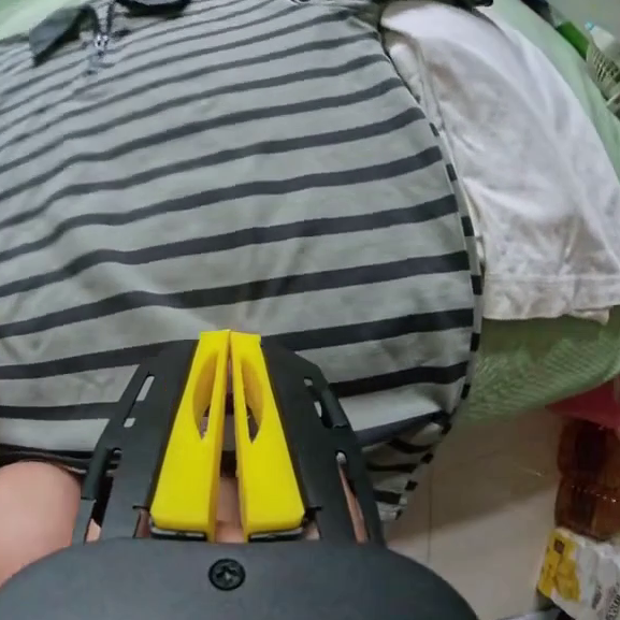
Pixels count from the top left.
Q: What depth would a depth sensor at the camera report for the spot at pixel (x=91, y=230)?
A: 18.0cm.
Q: Depth to the spot at pixel (x=315, y=103), please.
A: 21.5cm.
Q: What's the depth of the spot at pixel (x=319, y=342) in this frame?
A: 19.0cm.
Q: Give me the range from the camera to the spot at pixel (x=345, y=193).
A: 20.4cm.
Q: Depth reading at the spot at pixel (x=210, y=175)?
A: 20.2cm.
Q: How far is the spot at pixel (x=213, y=166) from me, looking through this camera?
A: 20.4cm.
Q: From the viewpoint of this shot, is the spot at pixel (x=134, y=243) under 8cm away? Yes or no?
A: No.
Q: Find the distance between the spot at pixel (x=134, y=243) and the spot at pixel (x=91, y=230).
A: 4.0cm.
